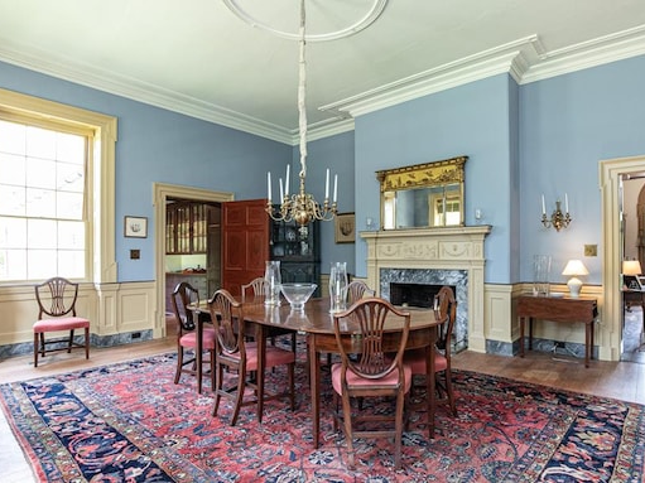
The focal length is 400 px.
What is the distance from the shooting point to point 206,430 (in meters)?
2.81

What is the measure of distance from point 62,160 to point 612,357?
700 centimetres

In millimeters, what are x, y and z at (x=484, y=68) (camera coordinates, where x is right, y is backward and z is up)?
(1928, -4670, 2059)

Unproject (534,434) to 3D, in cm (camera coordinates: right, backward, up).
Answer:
(139, -254, -126)

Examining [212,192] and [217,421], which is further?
[212,192]

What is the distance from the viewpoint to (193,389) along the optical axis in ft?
12.1

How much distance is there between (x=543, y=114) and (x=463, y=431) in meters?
3.89

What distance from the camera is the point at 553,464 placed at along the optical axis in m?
2.17

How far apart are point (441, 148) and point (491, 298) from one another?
6.59ft

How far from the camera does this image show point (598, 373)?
12.3 feet

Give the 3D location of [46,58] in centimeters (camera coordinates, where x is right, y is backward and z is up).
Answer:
(-315, -491, 210)

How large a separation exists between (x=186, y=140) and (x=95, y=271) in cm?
223

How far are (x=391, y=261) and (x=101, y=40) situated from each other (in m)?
4.22

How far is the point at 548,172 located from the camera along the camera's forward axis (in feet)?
15.3

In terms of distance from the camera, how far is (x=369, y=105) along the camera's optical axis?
19.4ft

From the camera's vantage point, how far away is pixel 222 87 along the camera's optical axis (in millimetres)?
5651

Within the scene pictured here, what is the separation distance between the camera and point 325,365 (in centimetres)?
424

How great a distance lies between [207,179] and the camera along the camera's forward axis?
21.4 ft

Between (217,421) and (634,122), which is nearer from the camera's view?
(217,421)

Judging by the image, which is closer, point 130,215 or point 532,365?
point 532,365

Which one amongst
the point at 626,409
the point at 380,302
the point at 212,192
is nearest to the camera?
the point at 380,302

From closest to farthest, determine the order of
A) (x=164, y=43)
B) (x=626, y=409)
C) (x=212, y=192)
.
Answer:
(x=626, y=409) → (x=164, y=43) → (x=212, y=192)

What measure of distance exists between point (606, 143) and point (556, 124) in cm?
59
